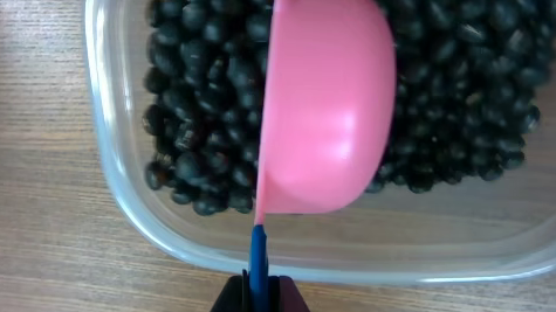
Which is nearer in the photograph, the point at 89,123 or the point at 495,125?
the point at 495,125

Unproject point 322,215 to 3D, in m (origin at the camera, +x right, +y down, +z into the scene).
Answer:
(0.023, 0.031, 0.201)

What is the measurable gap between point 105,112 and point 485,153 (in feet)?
0.461

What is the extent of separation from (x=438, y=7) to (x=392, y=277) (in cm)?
9.2

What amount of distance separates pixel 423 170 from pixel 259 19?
0.092m

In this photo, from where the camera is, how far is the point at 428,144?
159 millimetres

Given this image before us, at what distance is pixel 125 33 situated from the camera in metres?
0.115

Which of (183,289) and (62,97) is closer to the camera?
(62,97)

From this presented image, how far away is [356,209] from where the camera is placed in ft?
0.650

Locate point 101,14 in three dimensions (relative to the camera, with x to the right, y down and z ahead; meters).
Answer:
(-0.052, -0.042, 0.108)

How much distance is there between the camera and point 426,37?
13.7 centimetres

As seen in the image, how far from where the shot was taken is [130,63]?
0.119 metres

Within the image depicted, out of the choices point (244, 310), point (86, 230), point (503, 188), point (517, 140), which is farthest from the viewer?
point (86, 230)

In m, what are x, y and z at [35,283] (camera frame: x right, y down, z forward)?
(-0.151, 0.080, 0.228)

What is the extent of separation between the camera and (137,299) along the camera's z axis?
0.739 feet

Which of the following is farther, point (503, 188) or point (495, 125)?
point (503, 188)

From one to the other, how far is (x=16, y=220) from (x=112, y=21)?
0.553ft

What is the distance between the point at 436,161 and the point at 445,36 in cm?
5.2

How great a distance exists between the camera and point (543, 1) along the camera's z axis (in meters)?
0.121

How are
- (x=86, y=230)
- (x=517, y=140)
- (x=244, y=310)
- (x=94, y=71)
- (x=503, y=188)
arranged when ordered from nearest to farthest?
1. (x=244, y=310)
2. (x=94, y=71)
3. (x=517, y=140)
4. (x=503, y=188)
5. (x=86, y=230)

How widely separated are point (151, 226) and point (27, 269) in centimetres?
15.7

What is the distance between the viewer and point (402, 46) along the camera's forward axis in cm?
13.6

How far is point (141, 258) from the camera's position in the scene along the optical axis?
217 mm
